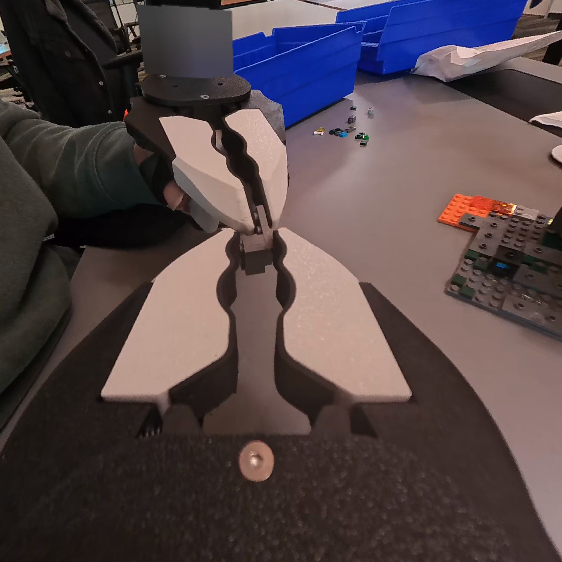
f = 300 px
Identify the one closer to the camera: the spot at (325, 10) or the spot at (383, 82).
the spot at (383, 82)
Is the orange plate at (462, 208) nearer than 0.2 m to the camera or not? Return a boolean.
false
In this image, is the small grey brick at (256, 255) over 0.2 m away from the camera? Return a boolean.
false
Looking at this photo, what's the depth of the spot at (558, 532), in m?
roughly 0.149 m
